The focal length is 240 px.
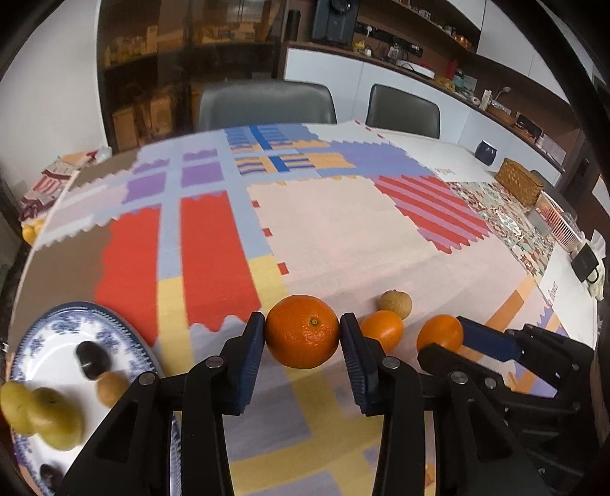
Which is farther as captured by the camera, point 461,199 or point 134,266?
point 461,199

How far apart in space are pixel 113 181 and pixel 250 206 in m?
0.264

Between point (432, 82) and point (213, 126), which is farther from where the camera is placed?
point (432, 82)

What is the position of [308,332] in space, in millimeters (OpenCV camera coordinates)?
(3, 34, 107)

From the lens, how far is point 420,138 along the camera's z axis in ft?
2.048

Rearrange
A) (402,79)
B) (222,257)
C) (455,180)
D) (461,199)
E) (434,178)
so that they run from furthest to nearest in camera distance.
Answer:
(402,79) > (455,180) > (434,178) > (461,199) > (222,257)

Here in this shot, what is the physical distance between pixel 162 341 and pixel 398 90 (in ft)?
3.314

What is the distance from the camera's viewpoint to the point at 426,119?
0.744 m

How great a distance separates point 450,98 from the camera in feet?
3.618

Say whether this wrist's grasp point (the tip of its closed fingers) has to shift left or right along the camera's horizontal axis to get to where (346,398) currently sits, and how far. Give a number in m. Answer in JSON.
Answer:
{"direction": "right", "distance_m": 0.031}

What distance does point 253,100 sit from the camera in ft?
1.521

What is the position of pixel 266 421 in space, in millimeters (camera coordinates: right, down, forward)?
(-23, 105, 125)

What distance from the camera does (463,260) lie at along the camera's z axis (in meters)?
0.254

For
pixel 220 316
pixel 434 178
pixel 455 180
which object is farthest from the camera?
pixel 455 180

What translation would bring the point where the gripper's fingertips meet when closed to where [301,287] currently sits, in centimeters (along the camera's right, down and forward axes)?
(-0.1, -1.1, 6.8)

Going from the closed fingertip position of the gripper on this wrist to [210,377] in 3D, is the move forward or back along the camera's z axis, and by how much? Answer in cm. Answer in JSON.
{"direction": "back", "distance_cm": 6.3}

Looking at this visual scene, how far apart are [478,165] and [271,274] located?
87.8 centimetres

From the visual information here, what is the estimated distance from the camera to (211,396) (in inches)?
2.35

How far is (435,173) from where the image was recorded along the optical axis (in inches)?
17.21

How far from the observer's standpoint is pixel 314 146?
408 millimetres

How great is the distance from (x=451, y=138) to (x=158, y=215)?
201.2cm

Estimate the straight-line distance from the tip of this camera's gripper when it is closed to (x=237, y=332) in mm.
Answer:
62

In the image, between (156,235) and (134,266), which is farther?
(156,235)

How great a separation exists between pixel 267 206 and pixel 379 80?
1.168 m

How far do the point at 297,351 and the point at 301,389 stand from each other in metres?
0.058

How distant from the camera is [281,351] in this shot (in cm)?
10.8

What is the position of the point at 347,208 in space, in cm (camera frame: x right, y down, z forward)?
(5.6, -6.3, 28.4)
